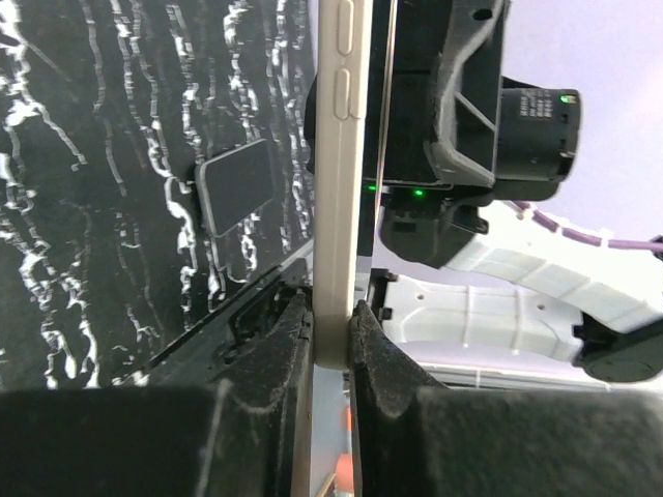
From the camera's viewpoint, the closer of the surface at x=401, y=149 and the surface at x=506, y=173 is the surface at x=401, y=149.
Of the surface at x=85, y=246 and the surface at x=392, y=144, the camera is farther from the surface at x=85, y=246.
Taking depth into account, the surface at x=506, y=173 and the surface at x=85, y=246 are 27.5 cm apart.
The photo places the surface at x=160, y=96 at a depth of 36.1 cm.
